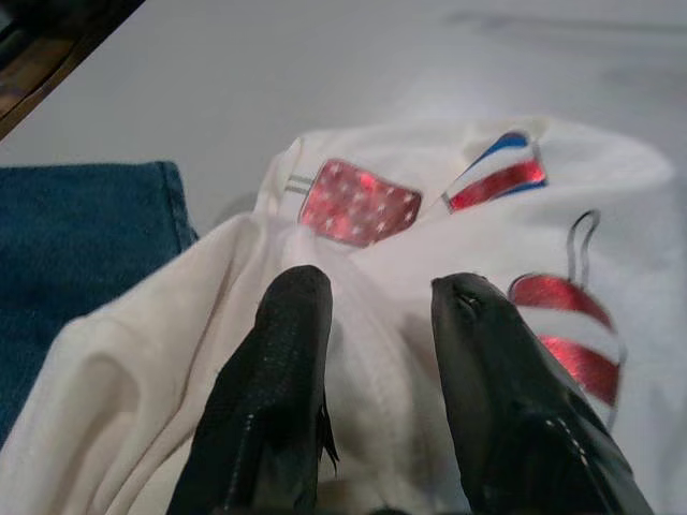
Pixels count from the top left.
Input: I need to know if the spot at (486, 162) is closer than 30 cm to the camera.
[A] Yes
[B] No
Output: [A] Yes
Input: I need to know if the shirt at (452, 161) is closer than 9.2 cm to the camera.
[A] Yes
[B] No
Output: [B] No
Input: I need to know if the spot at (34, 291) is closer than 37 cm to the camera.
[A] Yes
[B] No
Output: [A] Yes
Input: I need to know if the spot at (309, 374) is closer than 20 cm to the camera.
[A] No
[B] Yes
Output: [B] Yes
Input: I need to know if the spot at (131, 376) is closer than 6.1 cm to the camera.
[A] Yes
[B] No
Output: [B] No
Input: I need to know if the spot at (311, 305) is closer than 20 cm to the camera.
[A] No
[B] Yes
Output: [B] Yes
